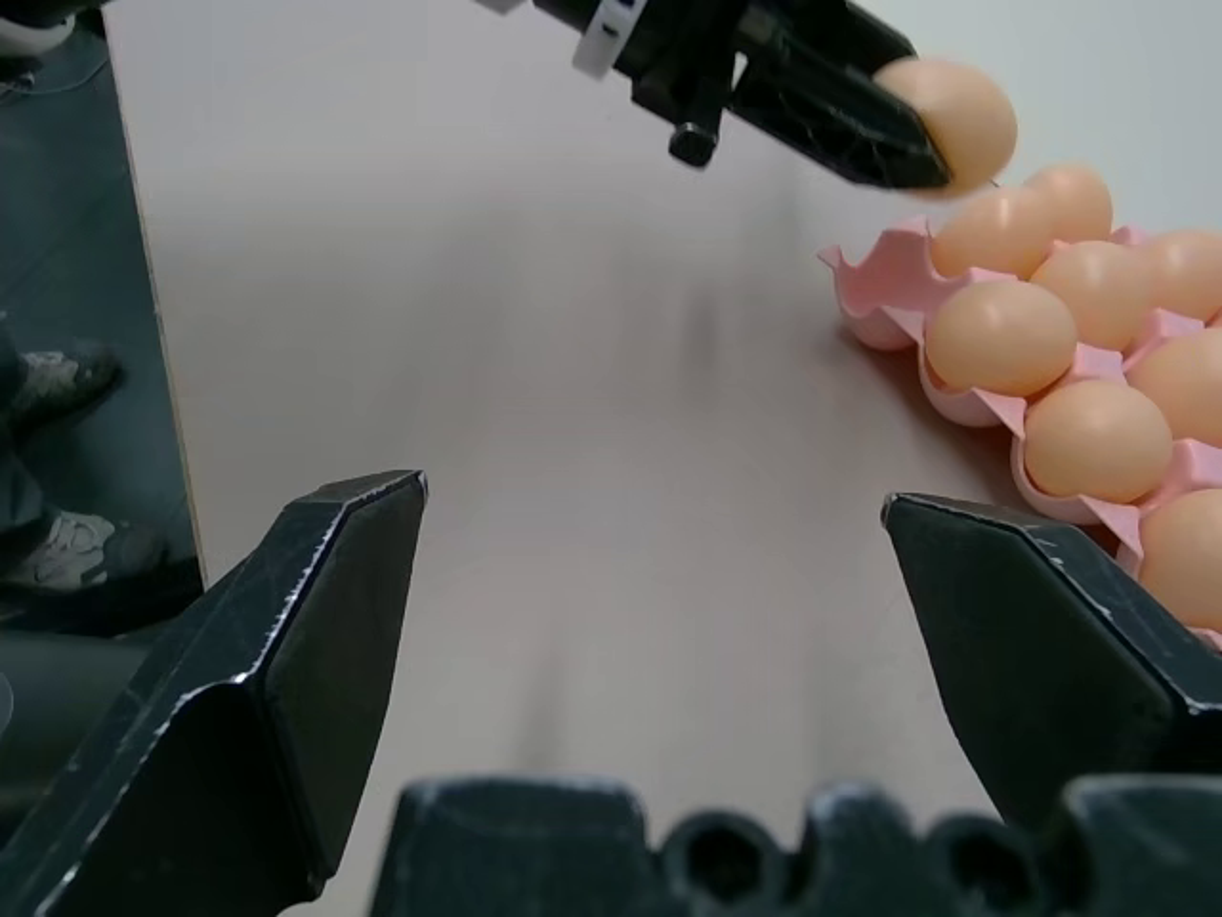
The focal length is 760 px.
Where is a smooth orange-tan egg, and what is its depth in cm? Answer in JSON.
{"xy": [1100, 277], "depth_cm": 25.6}
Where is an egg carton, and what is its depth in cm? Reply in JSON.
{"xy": [888, 295], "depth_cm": 28.7}
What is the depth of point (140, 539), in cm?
98.6
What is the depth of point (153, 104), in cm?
36.3
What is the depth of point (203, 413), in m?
0.252
